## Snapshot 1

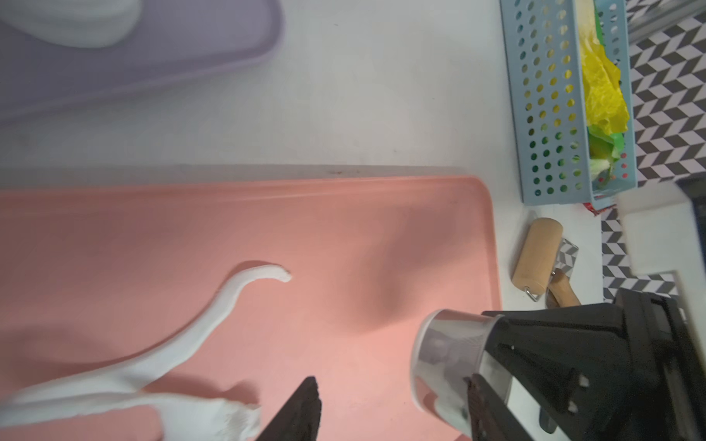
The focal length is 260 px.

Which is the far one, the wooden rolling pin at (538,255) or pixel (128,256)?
Checking the wooden rolling pin at (538,255) against pixel (128,256), the farther from the camera turns out to be the wooden rolling pin at (538,255).
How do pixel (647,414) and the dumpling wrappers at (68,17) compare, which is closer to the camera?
In this photo, of pixel (647,414) and the dumpling wrappers at (68,17), the one closer to the camera is pixel (647,414).
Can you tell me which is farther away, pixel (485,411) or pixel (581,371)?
Between pixel (485,411) and pixel (581,371), the object deeper in the scene is pixel (581,371).
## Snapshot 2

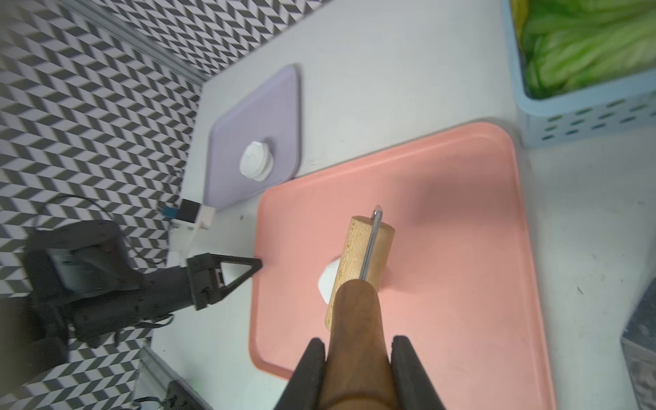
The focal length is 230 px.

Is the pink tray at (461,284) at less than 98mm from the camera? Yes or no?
no
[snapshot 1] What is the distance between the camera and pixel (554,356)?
Relative to the camera, pixel (554,356) sits at a depth of 133mm.
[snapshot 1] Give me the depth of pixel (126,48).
The camera's distance to pixel (126,48) comes out to 154mm.
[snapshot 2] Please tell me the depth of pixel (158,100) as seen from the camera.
The estimated depth of pixel (158,100) from the camera is 646mm.
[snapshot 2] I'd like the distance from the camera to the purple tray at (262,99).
The depth of the purple tray at (262,99) is 493mm.
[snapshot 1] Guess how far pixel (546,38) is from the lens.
From where the picture was taken, pixel (546,38) is about 302mm away.
